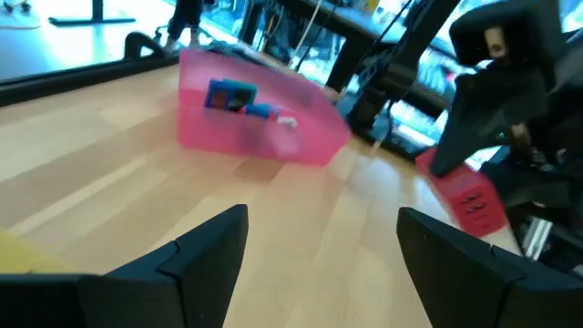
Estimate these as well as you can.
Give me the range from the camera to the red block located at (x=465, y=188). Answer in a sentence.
The depth at the red block located at (x=465, y=188) is 19.3 cm.

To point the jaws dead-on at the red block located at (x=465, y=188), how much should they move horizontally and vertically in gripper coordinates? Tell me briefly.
You'd move 10.2 cm to the right and 2.4 cm down.

